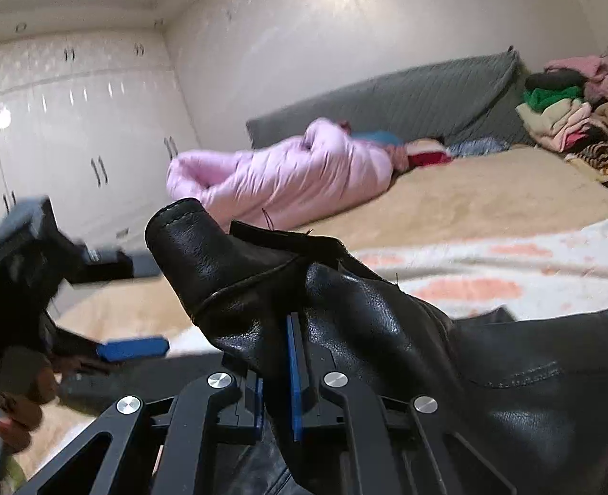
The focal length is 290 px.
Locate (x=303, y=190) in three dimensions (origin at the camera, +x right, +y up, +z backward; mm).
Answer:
(-2, 197, -1003)

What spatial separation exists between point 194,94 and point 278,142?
1.22 m

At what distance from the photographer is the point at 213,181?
46.23 inches

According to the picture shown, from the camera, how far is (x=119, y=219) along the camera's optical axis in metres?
2.01

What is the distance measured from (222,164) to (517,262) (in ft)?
3.67

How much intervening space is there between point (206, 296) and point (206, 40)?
10.189 ft

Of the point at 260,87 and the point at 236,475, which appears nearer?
the point at 236,475

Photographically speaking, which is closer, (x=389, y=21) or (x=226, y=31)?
(x=389, y=21)

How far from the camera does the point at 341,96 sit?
6.260 feet

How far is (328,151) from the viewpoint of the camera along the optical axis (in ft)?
3.31

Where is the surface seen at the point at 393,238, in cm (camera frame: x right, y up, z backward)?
(22.8, 2.4, -71.5)

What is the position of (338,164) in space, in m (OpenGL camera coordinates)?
(0.128, 0.297, -1.022)

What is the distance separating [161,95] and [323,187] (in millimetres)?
2381

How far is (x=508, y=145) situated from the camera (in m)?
1.35

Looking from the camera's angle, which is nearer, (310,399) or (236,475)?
(310,399)

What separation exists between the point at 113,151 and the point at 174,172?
4.690 ft

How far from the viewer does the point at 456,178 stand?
1068mm

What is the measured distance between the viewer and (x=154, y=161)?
2.32m

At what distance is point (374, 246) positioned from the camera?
0.70 meters

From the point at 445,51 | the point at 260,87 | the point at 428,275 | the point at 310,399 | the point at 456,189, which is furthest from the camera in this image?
the point at 260,87

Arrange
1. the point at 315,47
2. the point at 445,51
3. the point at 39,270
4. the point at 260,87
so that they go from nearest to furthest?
the point at 39,270
the point at 445,51
the point at 315,47
the point at 260,87

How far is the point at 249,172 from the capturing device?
3.297 ft

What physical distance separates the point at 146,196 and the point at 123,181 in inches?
10.29
